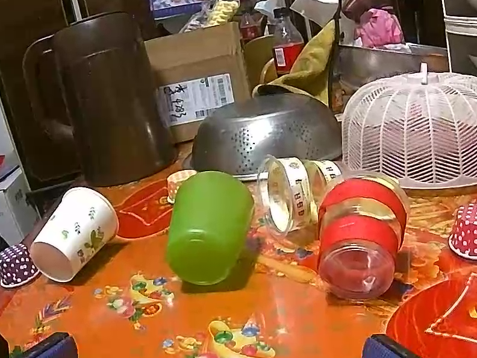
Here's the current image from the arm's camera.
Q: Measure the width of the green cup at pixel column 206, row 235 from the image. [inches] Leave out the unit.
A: 2.5
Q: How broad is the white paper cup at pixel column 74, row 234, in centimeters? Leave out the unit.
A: 5.9
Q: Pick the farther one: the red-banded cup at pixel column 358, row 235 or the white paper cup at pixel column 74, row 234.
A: white paper cup
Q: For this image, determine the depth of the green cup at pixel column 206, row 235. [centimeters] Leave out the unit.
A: 33.9
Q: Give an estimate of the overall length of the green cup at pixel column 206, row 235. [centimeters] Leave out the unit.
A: 10.0
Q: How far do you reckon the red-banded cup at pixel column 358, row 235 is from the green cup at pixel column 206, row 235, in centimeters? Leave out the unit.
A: 11.5
